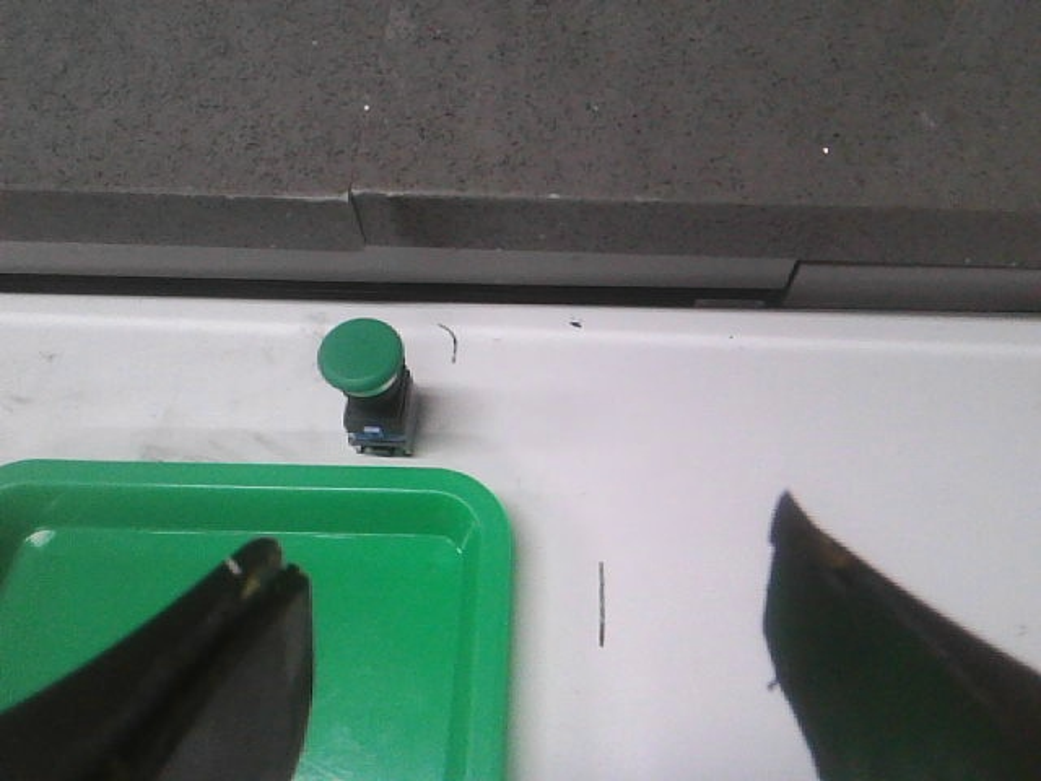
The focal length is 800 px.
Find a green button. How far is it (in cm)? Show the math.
Location: (360, 353)
Edge pixels: (319, 357), (402, 357)
Size in pixels = 402 − 319 = 83 px
Actual size ≈ 3.6 cm
Depth = focal length × actual size / size in pixels = 800 × 3.6 / 83 = 34.7 cm
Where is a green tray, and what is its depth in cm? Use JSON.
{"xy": [402, 549], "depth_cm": 38.2}
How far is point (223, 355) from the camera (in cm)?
44.4
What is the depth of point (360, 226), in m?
0.396
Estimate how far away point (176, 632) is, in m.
0.086
